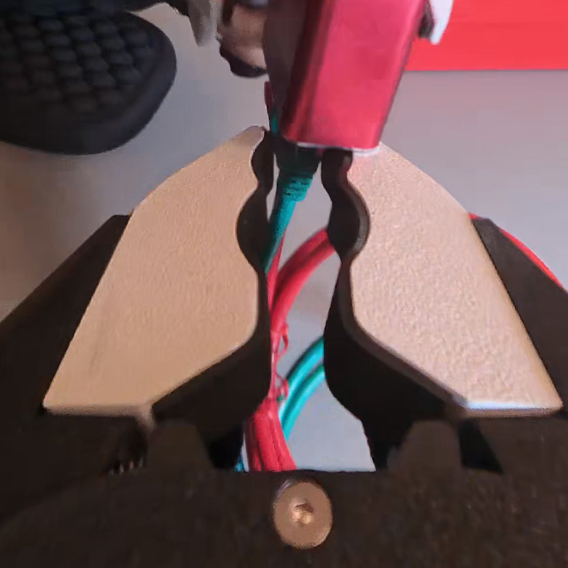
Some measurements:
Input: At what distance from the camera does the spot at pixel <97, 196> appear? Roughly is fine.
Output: Approximately 0.28 m.
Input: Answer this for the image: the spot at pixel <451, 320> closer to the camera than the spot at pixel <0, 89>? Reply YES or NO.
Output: YES.
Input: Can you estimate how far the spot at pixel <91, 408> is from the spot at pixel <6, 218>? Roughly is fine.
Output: Approximately 0.24 m.
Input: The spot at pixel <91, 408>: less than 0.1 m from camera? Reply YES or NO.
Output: YES.
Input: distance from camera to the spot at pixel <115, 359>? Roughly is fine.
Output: Approximately 0.07 m.
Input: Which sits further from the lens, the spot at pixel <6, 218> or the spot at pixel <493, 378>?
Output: The spot at pixel <6, 218>.
